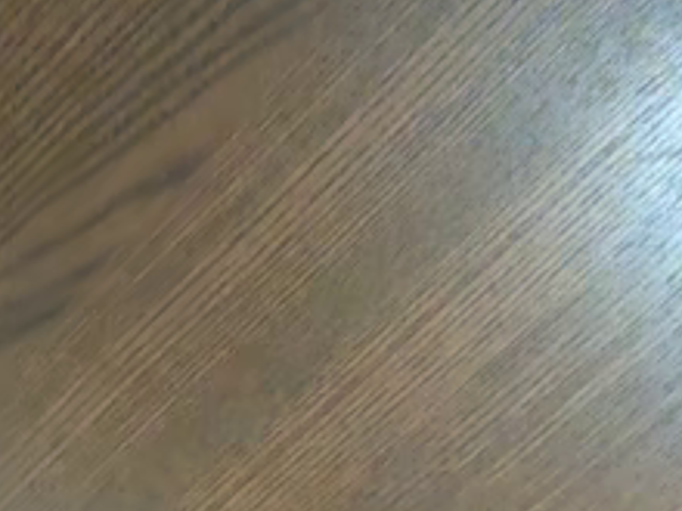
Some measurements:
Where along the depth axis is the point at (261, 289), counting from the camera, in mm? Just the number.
266
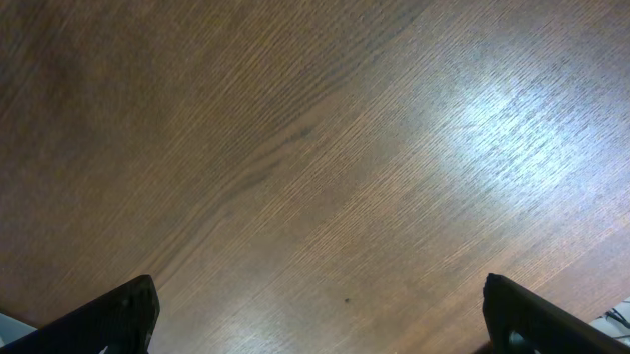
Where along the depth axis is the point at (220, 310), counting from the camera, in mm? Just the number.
312
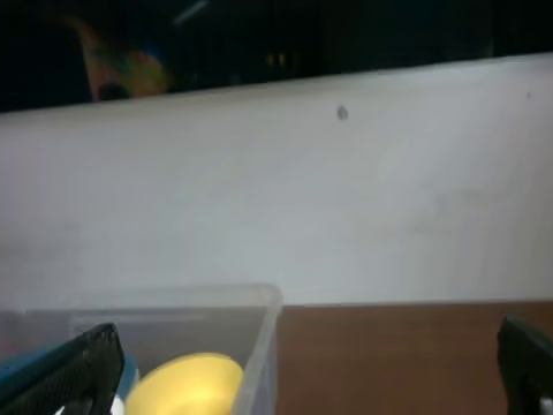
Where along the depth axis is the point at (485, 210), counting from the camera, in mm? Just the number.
574
